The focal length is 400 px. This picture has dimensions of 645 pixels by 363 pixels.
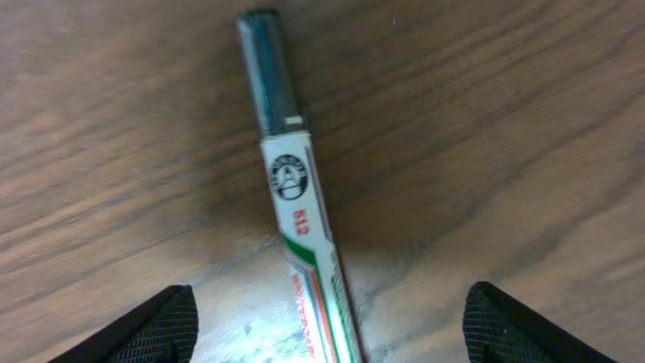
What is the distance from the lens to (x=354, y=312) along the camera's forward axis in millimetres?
132

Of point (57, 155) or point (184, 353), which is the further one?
point (57, 155)

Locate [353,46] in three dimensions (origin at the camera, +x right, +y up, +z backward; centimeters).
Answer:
(1.0, 4.4, -12.8)

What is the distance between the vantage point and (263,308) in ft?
0.435

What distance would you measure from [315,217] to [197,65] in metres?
0.064

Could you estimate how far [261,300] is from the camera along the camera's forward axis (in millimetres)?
133

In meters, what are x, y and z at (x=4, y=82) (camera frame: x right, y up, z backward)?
(-0.106, 0.033, -0.131)

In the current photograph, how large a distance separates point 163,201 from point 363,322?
0.254 ft

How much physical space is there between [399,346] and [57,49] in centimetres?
15.1

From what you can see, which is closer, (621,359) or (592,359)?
(592,359)

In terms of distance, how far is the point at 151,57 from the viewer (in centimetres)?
13.0

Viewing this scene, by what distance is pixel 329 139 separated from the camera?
13.0 cm

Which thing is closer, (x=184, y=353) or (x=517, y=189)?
(x=184, y=353)

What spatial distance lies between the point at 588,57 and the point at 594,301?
0.081m

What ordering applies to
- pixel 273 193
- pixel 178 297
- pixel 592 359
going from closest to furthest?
pixel 592 359 → pixel 178 297 → pixel 273 193

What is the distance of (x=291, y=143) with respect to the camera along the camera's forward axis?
4.56 inches

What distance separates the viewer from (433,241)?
13.1 centimetres

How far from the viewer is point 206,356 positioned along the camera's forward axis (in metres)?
0.134

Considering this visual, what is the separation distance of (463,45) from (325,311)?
95 millimetres

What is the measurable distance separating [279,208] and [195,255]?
0.037 metres

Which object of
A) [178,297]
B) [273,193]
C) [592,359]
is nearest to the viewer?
[592,359]

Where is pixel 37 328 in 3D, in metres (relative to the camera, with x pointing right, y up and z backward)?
(-0.096, -0.049, -0.134)

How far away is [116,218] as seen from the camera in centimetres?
13.2
